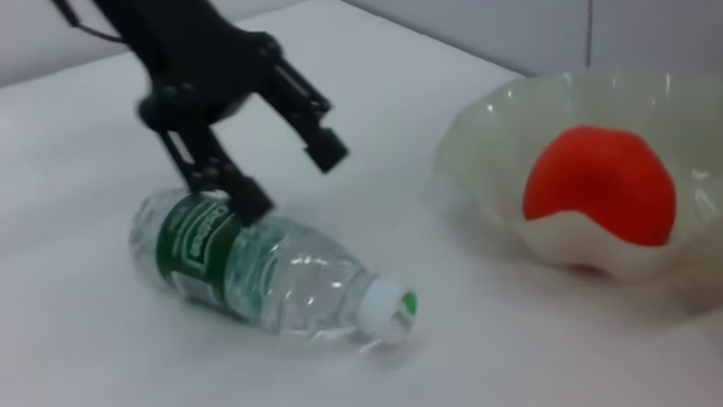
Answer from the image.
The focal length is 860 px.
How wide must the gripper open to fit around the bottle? 62 mm
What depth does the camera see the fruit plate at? 566 mm
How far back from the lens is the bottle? 457 mm
